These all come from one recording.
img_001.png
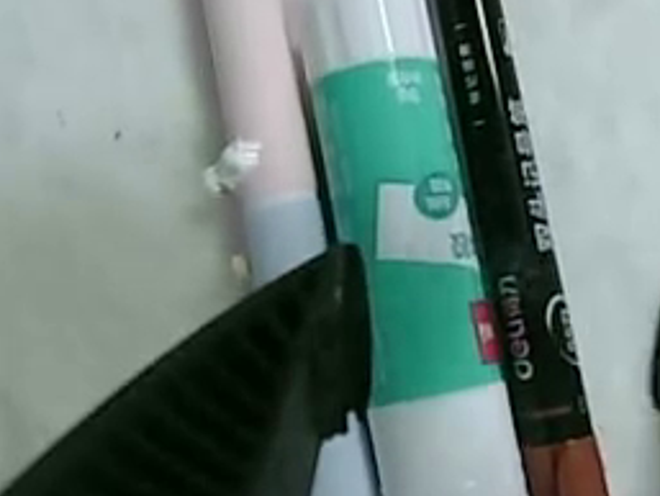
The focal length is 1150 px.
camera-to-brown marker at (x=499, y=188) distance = 0.174 metres
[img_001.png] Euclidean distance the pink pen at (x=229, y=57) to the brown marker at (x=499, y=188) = 0.048 metres
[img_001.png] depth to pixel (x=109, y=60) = 0.192 metres
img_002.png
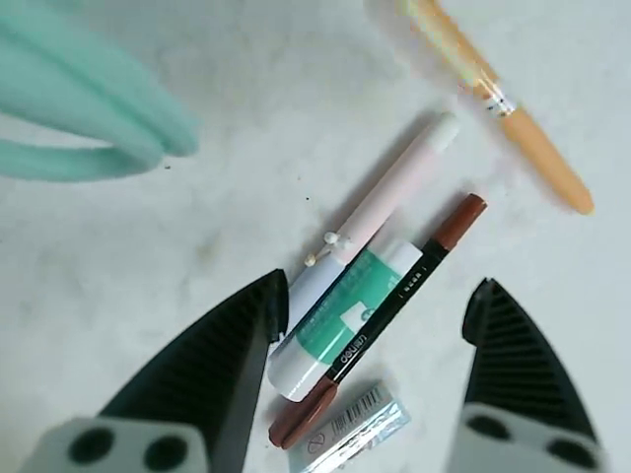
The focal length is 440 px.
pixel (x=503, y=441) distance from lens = 0.076 metres
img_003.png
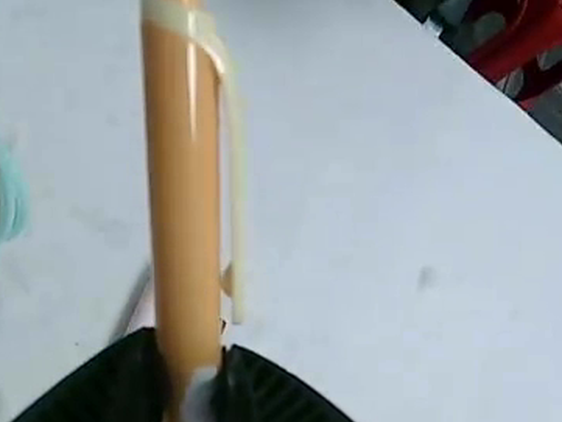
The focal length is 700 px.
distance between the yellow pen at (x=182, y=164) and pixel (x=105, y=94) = 0.256 metres
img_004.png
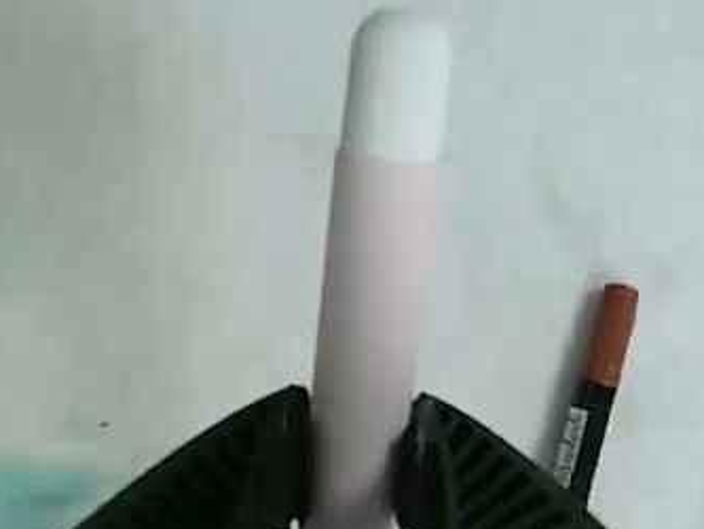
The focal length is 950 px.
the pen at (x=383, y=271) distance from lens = 0.123 metres
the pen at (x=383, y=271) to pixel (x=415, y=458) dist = 0.025 metres
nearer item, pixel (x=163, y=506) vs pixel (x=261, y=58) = pixel (x=163, y=506)
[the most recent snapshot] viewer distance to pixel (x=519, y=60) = 0.234 metres
